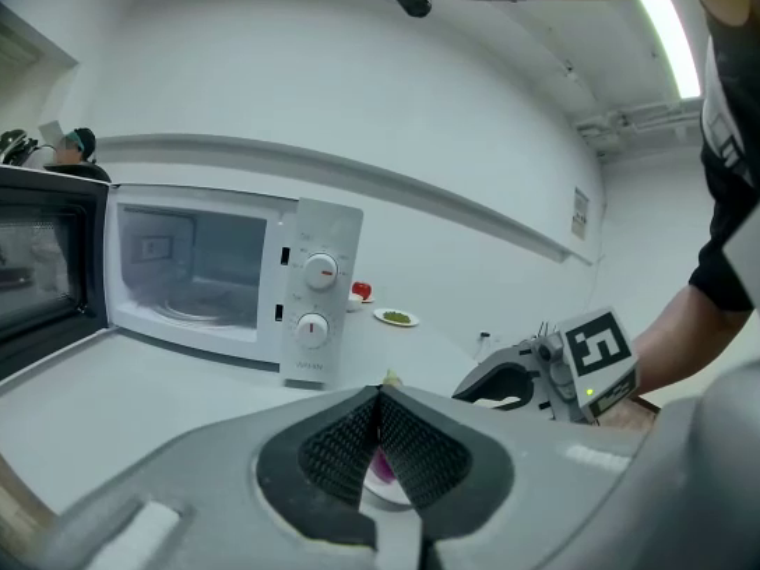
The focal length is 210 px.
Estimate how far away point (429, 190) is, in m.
1.415
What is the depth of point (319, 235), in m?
0.240
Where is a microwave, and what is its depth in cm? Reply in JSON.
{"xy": [192, 275], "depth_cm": 45.1}
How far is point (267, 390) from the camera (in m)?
0.254
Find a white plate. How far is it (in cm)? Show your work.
Location: (377, 312)
Edge pixels: (373, 312), (420, 322)
Size in pixels = √((420 - 373)² + (322 - 312)²) = 48 px
Physical size ≈ 15.9 cm
Distance from the camera = focal length × physical size / size in pixels = 210 × 15.9 / 48 = 69.6 cm
